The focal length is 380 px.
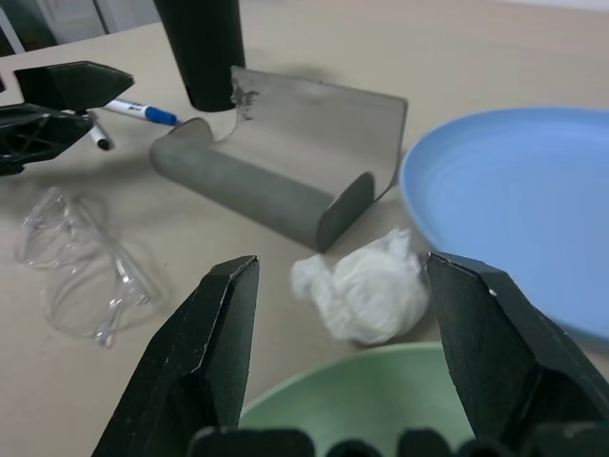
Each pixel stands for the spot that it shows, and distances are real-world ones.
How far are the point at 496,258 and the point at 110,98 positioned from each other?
0.810 feet

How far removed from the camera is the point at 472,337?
3.02 inches

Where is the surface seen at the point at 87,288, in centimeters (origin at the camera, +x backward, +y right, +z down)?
(-19.7, -11.2, 3.1)

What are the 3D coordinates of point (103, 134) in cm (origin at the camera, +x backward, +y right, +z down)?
(-30.9, -16.2, -7.8)

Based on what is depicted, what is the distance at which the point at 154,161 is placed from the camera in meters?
0.266

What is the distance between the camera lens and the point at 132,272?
20.6 cm

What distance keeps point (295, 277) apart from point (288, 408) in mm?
58

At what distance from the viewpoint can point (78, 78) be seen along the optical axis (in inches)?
9.12

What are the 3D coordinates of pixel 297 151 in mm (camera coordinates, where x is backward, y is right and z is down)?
(-276, -2, -57)

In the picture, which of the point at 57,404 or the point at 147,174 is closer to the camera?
the point at 57,404

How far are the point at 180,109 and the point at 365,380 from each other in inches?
11.86

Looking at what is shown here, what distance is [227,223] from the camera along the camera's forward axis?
23.0cm

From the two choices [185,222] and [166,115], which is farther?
[166,115]

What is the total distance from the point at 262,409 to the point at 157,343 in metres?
0.075

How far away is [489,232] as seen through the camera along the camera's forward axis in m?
0.201

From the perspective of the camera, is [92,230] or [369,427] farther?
[92,230]

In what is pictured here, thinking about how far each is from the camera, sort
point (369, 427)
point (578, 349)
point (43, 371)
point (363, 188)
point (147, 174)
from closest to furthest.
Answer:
point (578, 349) < point (369, 427) < point (43, 371) < point (363, 188) < point (147, 174)

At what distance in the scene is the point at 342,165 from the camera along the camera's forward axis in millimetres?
258

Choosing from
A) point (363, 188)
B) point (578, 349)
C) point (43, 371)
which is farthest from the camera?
point (363, 188)

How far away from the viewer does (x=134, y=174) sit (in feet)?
0.895

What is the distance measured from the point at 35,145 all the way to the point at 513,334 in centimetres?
27.3

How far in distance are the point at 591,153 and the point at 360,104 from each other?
5.94 inches

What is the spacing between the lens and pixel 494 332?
0.070 m
